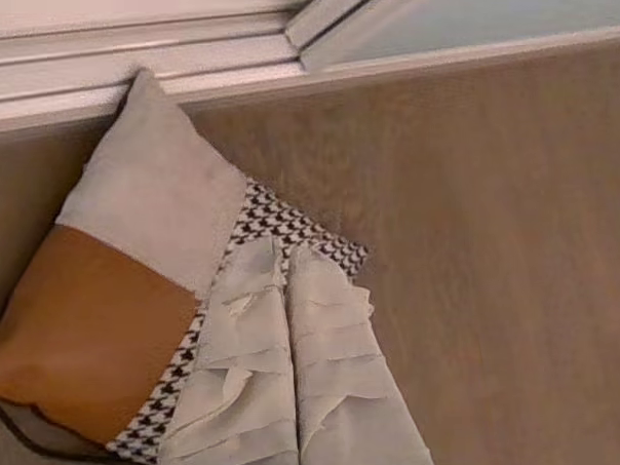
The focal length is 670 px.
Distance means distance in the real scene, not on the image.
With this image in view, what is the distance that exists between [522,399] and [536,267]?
0.885ft

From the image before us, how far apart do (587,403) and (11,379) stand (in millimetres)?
1030

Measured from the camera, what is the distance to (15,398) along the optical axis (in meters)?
0.701

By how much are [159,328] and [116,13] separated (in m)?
0.422

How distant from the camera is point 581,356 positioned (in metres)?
1.293

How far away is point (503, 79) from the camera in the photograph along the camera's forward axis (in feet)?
4.603

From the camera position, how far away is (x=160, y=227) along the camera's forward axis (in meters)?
0.795

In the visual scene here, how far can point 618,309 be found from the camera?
138.2cm

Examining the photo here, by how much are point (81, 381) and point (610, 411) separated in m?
1.012

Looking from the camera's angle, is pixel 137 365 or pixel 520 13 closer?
pixel 137 365

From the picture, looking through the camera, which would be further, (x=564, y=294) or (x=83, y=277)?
(x=564, y=294)

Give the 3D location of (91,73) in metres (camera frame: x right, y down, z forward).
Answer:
(-0.282, -0.204, 0.843)

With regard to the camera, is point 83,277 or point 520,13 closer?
point 83,277

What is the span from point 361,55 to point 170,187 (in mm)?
369

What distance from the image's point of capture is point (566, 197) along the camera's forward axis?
1.429 meters

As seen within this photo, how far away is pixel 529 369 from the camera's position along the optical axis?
1.240 metres

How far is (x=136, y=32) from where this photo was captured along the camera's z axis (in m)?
0.888

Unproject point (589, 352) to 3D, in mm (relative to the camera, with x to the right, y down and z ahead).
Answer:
(510, 227, 1306)

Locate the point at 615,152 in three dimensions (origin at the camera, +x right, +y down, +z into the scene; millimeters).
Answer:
(623, -161, 1509)

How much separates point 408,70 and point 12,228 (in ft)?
2.257

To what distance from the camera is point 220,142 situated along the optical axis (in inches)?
39.77
